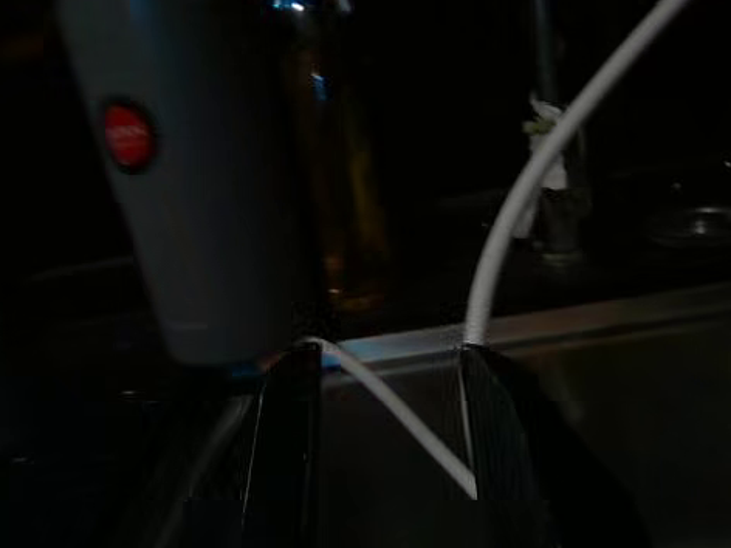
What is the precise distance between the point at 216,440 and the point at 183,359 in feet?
0.217

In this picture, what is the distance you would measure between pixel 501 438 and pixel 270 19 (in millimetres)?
380

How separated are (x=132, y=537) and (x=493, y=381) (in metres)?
0.268

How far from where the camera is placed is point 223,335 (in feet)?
1.390

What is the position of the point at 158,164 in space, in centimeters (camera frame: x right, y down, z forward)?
(-13.0, -6.9, 38.2)

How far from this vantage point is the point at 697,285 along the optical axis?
0.445m

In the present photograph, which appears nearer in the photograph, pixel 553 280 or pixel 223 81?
pixel 223 81

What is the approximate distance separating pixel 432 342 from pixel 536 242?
124 mm

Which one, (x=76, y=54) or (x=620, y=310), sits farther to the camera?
(x=620, y=310)

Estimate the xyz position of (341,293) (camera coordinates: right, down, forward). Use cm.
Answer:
(-1.9, 1.5, 48.7)

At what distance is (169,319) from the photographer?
1.419 ft

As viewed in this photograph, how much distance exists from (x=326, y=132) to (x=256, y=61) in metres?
0.074

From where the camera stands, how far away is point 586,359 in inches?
17.32

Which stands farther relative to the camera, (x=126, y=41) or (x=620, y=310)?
(x=620, y=310)

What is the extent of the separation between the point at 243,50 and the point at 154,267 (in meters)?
0.156

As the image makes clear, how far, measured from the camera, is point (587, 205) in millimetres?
440

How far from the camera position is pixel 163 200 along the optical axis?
392 mm

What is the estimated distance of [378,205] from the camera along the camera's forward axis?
0.480 m

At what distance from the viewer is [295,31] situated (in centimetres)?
41.6

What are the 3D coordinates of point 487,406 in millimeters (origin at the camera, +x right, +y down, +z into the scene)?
(19, 21, 97)

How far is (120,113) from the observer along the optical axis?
37.2cm
